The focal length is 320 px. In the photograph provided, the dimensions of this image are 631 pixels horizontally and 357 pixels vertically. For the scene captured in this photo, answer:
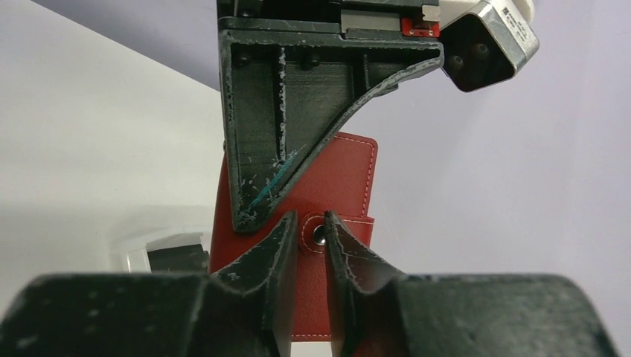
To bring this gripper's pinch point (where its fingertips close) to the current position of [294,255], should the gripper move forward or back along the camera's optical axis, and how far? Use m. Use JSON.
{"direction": "back", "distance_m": 0.031}

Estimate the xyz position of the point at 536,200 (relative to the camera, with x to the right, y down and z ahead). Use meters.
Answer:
(0.446, 0.042, 0.640)

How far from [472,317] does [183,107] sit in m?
0.70

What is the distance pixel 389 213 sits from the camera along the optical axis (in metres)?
0.75

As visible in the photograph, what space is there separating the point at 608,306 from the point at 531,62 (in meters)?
0.49

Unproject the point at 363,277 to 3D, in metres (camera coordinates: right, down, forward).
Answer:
(0.012, 0.023, 0.075)

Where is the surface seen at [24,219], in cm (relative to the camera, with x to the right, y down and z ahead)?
(-30.8, 4.3, 33.9)

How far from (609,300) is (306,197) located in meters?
0.72

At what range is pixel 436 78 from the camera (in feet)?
2.43

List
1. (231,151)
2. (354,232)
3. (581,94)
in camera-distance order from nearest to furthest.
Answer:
1. (231,151)
2. (354,232)
3. (581,94)

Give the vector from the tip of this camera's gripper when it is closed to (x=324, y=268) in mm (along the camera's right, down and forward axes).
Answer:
(7, 26, 4)

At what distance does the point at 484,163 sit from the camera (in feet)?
2.25

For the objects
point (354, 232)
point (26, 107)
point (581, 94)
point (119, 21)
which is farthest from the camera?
point (581, 94)

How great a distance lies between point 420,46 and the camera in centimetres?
14.1

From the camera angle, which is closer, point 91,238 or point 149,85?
point 91,238

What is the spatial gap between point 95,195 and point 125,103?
7.23 inches

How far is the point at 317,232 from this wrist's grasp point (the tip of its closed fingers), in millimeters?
8

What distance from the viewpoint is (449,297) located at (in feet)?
0.11

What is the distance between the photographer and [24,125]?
1.243ft

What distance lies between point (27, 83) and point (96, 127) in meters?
0.09

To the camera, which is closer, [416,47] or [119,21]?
[416,47]

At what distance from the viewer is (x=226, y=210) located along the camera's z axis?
147 millimetres

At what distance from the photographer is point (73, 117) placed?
435 millimetres

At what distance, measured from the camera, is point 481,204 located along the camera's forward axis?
0.68 meters

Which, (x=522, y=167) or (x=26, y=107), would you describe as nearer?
(x=26, y=107)

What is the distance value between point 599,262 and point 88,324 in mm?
800

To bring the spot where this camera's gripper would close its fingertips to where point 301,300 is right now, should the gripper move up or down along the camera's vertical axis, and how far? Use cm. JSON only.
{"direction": "down", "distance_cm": 4.0}
